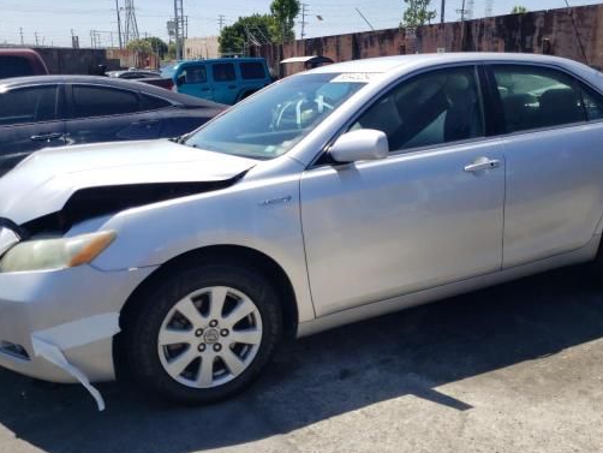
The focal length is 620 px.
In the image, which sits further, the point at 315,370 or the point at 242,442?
the point at 315,370

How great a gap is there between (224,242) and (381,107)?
1162 mm

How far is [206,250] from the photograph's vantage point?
113 inches

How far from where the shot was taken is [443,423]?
278cm

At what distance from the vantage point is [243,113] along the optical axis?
398cm

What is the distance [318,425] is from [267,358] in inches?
17.4

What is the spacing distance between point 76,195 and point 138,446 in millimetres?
1124

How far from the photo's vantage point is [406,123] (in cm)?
340

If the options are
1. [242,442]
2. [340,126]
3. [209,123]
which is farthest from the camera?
[209,123]

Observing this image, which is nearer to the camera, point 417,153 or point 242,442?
point 242,442

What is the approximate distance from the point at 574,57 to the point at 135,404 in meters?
14.9

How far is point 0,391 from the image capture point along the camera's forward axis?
3188mm

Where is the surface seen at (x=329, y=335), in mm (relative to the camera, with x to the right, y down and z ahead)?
(171, 661, 3752)

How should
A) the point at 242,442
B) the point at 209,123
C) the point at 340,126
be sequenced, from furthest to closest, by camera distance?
the point at 209,123, the point at 340,126, the point at 242,442

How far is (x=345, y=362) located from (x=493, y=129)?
1.59 metres

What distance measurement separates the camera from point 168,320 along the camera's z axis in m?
2.80

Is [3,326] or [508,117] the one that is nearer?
[3,326]

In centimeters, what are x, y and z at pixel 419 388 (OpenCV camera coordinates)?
(59, 81, 309)

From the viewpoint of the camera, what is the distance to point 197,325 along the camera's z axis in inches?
112

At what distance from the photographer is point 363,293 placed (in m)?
3.21

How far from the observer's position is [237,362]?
117 inches

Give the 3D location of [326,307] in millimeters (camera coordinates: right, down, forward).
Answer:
(125, 406, 3133)

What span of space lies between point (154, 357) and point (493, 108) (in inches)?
92.6
